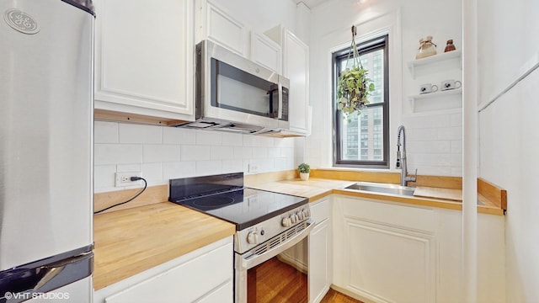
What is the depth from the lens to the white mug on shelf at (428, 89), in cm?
185.4
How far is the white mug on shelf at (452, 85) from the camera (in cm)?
175.2
